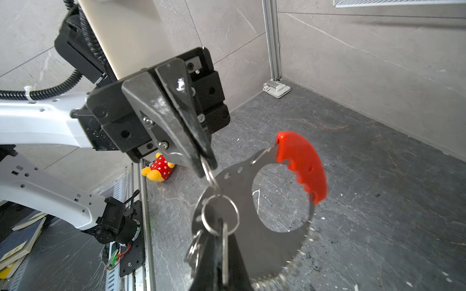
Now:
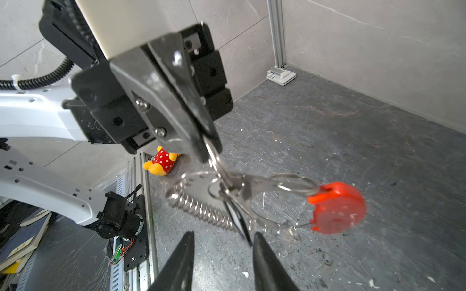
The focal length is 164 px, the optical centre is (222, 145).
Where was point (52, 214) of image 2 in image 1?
[47, 218]
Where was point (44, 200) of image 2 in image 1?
[47, 205]
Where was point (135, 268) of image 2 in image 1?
[130, 274]
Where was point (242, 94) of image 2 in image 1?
[239, 105]
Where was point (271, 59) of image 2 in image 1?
[267, 72]
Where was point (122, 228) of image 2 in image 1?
[119, 234]
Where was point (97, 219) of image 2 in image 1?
[96, 224]
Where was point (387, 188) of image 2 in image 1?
[372, 199]
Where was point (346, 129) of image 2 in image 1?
[336, 142]
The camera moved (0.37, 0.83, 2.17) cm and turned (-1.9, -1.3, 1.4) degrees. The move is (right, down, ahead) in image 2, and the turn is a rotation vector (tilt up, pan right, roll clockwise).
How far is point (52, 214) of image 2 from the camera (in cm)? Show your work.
Same point in image 1: (47, 218)
Lens distortion: small, but non-square pixels can throw off triangulation
Depth ≈ 67.7 cm
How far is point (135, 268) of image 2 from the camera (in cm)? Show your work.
Same point in image 1: (130, 274)
Lens distortion: small, but non-square pixels can throw off triangulation
Depth ≈ 42.2 cm
